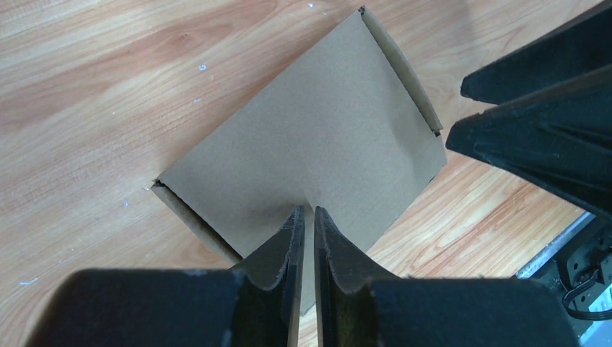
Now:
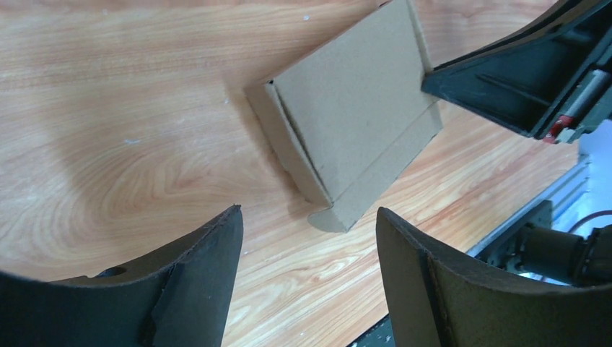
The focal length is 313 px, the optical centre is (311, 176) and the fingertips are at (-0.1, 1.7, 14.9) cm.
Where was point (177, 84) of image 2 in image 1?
[60, 207]
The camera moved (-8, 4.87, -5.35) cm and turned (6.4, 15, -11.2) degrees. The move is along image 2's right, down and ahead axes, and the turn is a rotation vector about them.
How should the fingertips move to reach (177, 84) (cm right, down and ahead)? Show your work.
Match in image 1: (60, 207)
Lens distortion: small
With the camera's turn undone = (60, 207) rotated by (-6.4, -15, 11.2) degrees = (-125, 182)
Shift in x = -125 - 177 = -302 px
Pixels from centre = -125 - 311 = -436 px
Depth = (focal length × move right - pixels from centre × move ahead) / shift = (313 × (-8) - (-436) × (-5.35)) / (-302) = (-2504 - 2332.6) / (-302) = -4836.6 / (-302) = 16.0 cm
Right of the camera = (x - centre x) × depth / focal length = (177 - 311) × 16.0 / 313 = -6.8 cm
Down from the camera = (y - centre y) × depth / focal length = (84 - 176) × 16.0 / 313 = -4.7 cm
From the fingertips = (right, down, depth) - fingertips = (-6.8, -4.7, 16.0) - (-0.1, 1.7, 14.9) = (-6.7, -6.4, 1.1) cm
Between the fingers? no
